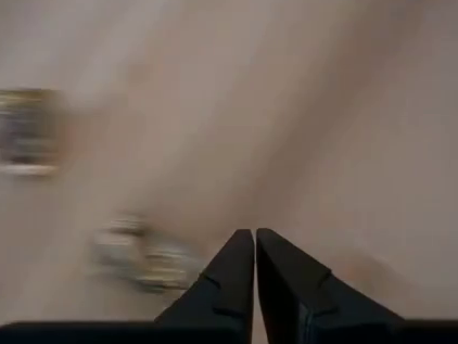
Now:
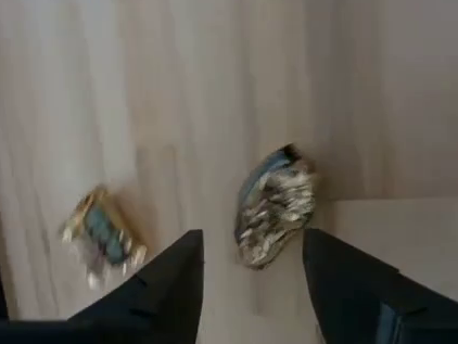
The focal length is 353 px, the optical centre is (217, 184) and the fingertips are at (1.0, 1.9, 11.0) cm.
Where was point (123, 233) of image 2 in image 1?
[38, 142]
